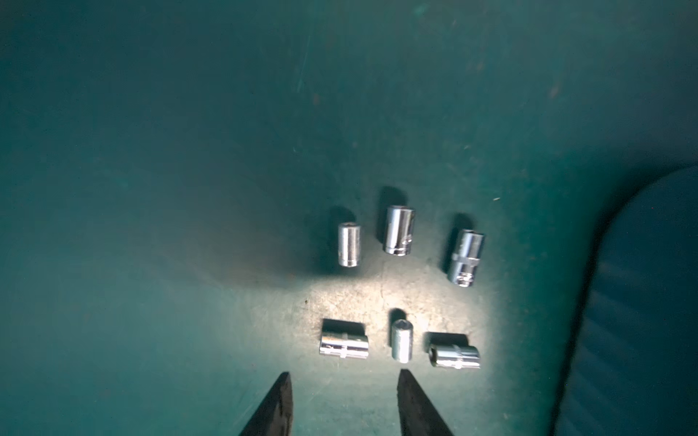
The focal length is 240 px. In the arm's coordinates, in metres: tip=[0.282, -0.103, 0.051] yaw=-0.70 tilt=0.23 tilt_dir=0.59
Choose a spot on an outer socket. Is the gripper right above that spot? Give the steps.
Outer socket: pixel (401, 215)
Going straight down, the gripper lands at: (341, 306)
Offset right in the picture ≈ 0.028 m
Offset up in the picture ≈ 0.048 m
Picture right, in the arm's axes = (cos(yaw), sin(yaw)) = (cos(-0.70), sin(-0.70)) = (0.765, -0.644)
Picture up, in the arm's axes = (-sin(yaw), cos(yaw)) = (0.644, 0.765)
Move = offset right * picture right + offset up * picture up = 0.028 * (0.765, -0.644) + 0.048 * (0.644, 0.765) = (0.052, 0.019) m
Target = tip + move = (0.282, -0.103) + (0.052, 0.019) = (0.334, -0.084) m
Length of the move = sqrt(0.052^2 + 0.019^2) = 0.055 m
Lined up (within 0.02 m)? 0.055 >= 0.02, so no
